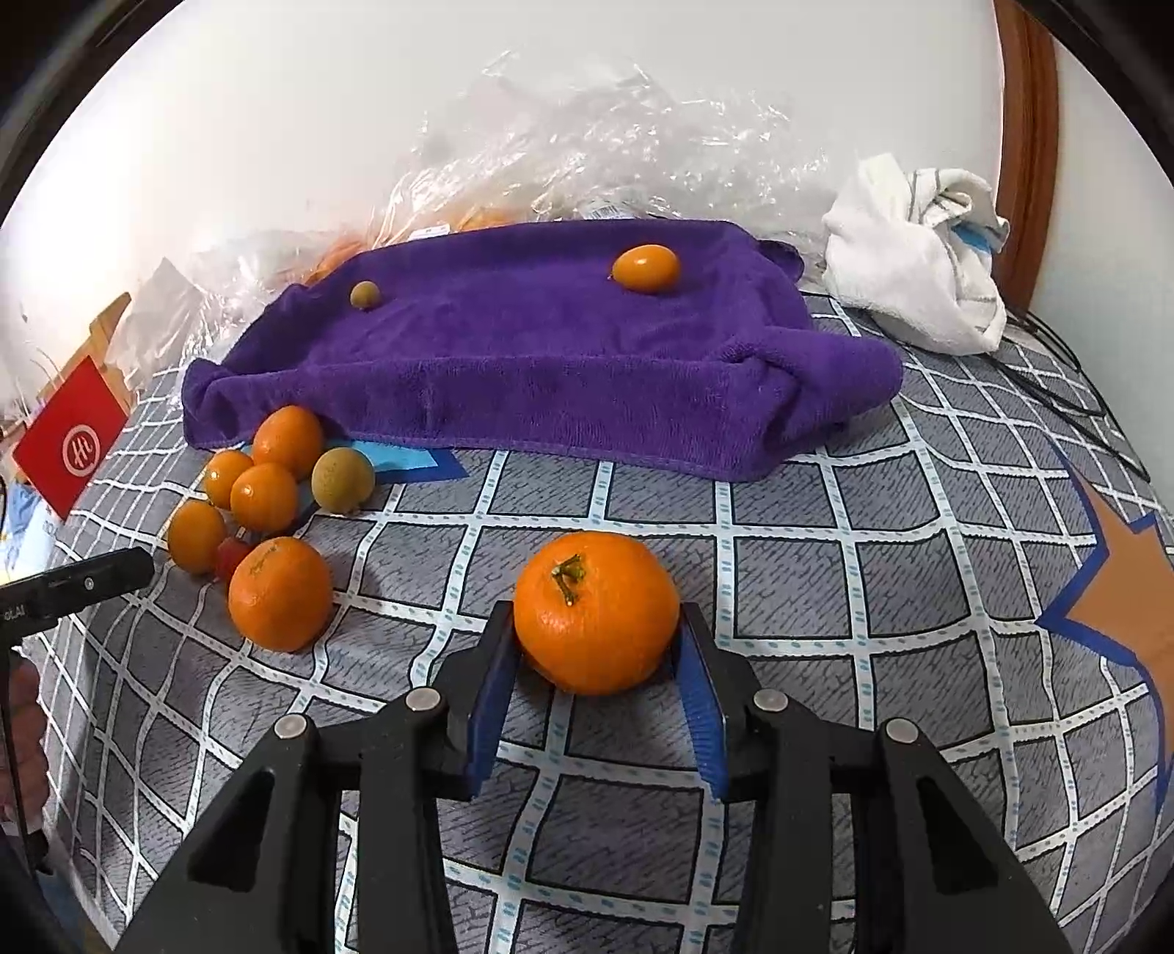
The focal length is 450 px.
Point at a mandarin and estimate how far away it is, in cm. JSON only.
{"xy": [596, 607], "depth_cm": 9.7}
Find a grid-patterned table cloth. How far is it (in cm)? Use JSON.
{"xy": [882, 577], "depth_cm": 12.2}
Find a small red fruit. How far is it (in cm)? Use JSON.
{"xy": [230, 555], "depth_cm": 13.9}
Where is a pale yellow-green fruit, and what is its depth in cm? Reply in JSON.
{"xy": [344, 475], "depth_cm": 15.9}
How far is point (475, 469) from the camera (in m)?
0.18
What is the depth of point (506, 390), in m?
0.17
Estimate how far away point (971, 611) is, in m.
0.10
